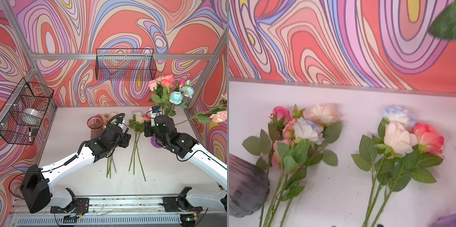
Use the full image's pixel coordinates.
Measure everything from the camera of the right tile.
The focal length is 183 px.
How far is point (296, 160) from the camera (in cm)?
38.2
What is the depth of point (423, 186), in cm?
39.2
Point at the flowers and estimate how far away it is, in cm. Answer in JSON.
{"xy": [400, 140], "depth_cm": 40.0}
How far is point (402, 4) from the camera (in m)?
0.42
